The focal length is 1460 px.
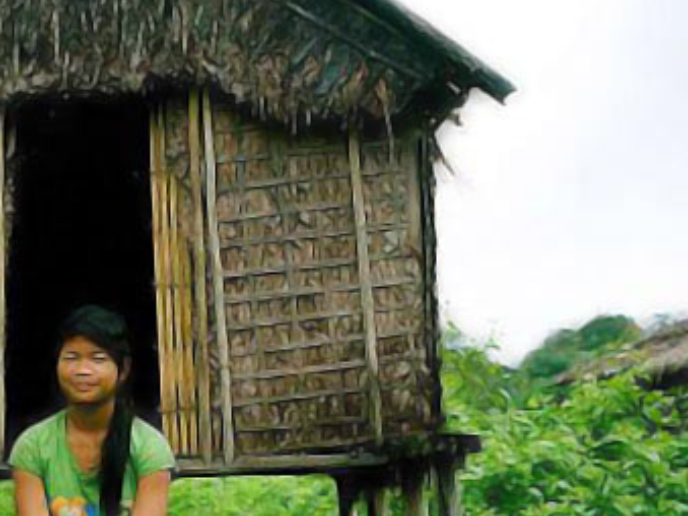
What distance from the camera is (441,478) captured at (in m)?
6.17

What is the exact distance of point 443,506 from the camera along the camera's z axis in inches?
243

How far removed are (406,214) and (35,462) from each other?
6.94 feet

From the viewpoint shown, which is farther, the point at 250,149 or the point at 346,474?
the point at 346,474

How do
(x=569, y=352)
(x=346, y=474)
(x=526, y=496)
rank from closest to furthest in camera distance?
(x=346, y=474)
(x=526, y=496)
(x=569, y=352)

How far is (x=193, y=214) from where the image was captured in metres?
6.57

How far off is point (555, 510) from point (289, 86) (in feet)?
13.4

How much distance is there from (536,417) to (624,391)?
63 centimetres

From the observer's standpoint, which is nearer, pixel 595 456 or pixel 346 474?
pixel 346 474

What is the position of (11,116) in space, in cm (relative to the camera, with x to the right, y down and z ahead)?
(-151, -65, 652)

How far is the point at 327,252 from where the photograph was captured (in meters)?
6.62

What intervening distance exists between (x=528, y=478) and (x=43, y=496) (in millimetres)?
5044

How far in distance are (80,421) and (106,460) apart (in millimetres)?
179

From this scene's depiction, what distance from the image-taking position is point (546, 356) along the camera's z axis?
1931cm

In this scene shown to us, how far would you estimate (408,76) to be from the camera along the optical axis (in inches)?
256

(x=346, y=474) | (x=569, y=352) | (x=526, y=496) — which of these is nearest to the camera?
(x=346, y=474)

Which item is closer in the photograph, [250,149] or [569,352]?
[250,149]

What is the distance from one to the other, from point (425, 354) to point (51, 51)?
2131 mm

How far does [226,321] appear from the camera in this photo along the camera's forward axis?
6.56 m

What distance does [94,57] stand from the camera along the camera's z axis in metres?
6.38

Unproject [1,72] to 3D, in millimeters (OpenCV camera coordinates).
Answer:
(-1516, -829, 6356)

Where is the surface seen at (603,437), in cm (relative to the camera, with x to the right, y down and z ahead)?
(175, 123, 1034)

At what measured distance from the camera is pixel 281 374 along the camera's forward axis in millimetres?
6592
